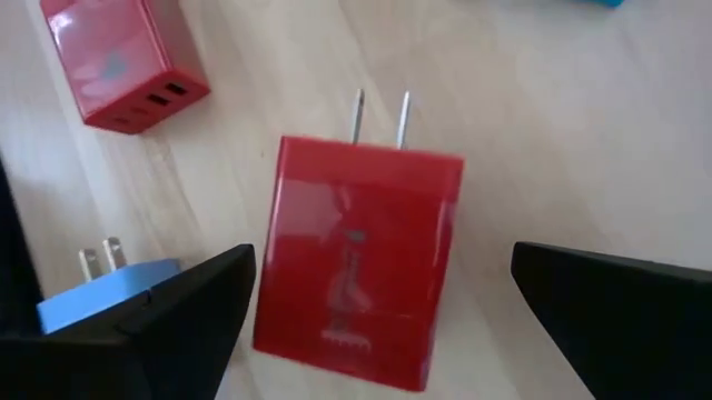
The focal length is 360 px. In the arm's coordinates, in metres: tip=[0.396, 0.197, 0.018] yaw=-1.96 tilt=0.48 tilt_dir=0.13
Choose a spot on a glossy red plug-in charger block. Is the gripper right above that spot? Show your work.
Glossy red plug-in charger block: at (362, 261)
Spot straight below the gripper: (389, 260)
Error right in the image ≈ -0.002 m
Error up in the image ≈ 0.003 m
Image right, in the arm's axes = (cos(yaw), sin(yaw)) = (cos(-1.96), sin(-1.96)) = (-0.379, -0.925)
Image up, in the arm's axes = (-sin(yaw), cos(yaw)) = (0.925, -0.379)
Move = error right × image right + error up × image up = -0.002 × (-0.379, -0.925) + 0.003 × (0.925, -0.379) = (0.004, 0.001) m
Target = tip + move = (0.396, 0.197) + (0.004, 0.001) = (0.400, 0.198) m
Distance to move = √(0.004² + 0.001²) = 0.004 m
Lined up (within 0.02 m)? 0.004 < 0.02, so yes
